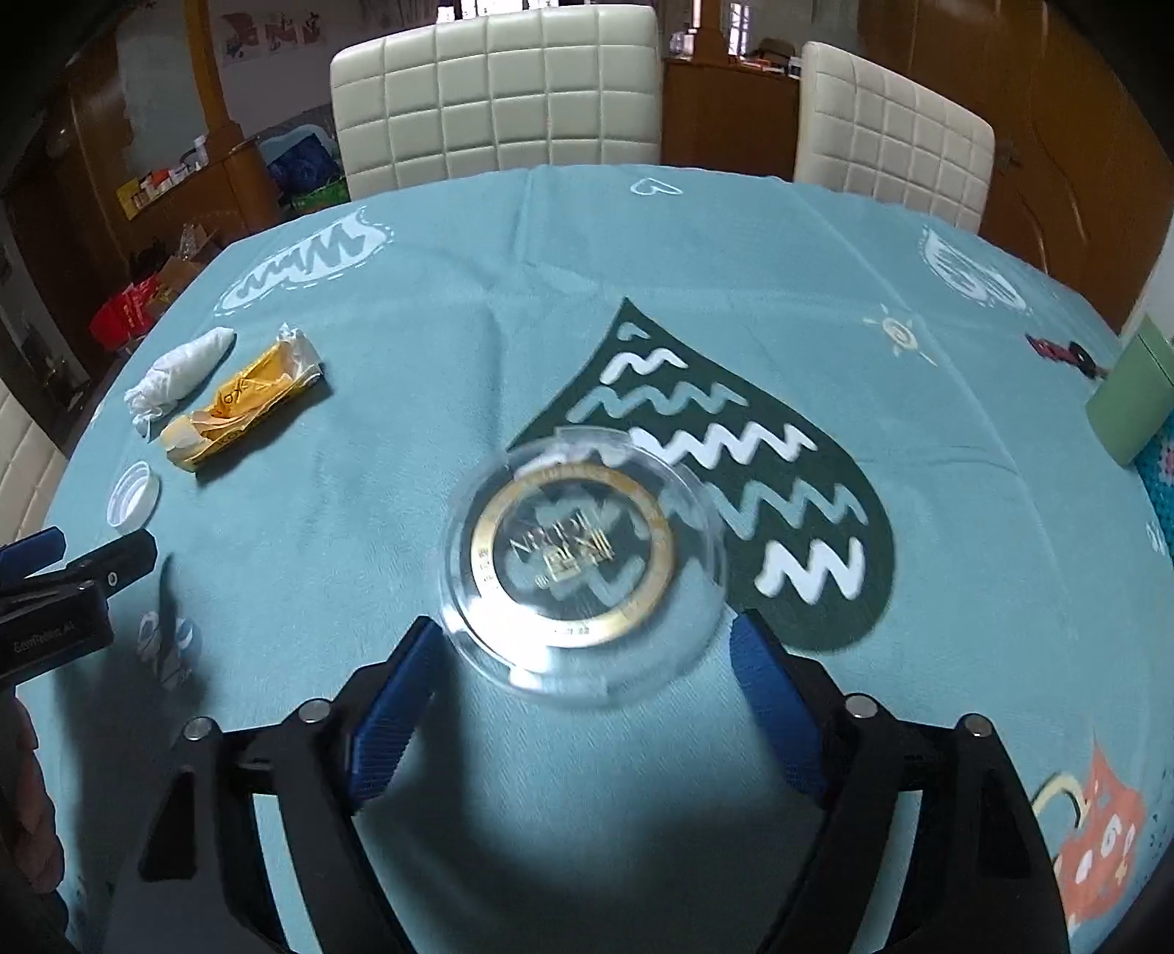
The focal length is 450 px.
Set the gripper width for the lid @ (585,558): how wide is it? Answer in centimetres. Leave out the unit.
8.8

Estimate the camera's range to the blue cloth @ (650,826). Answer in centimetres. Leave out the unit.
9.4

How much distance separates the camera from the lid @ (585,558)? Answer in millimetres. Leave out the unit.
136

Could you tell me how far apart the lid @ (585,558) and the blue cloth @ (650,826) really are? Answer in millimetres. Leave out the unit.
81

